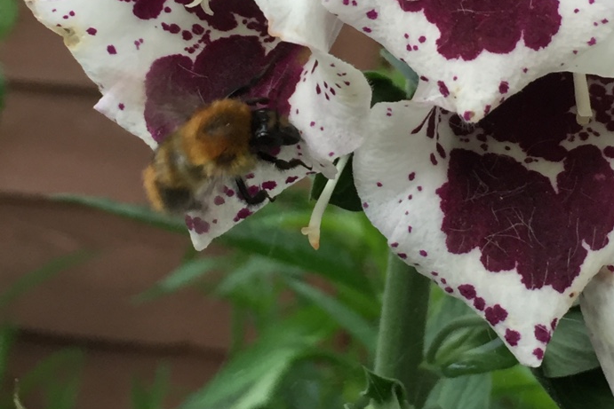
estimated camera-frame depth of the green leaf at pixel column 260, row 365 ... 18.9 cm
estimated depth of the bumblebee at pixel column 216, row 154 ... 10.9 cm
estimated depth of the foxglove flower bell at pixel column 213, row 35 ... 10.2 cm
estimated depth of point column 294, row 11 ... 8.9 cm
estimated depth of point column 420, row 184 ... 9.7 cm
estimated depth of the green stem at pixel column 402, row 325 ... 12.0 cm
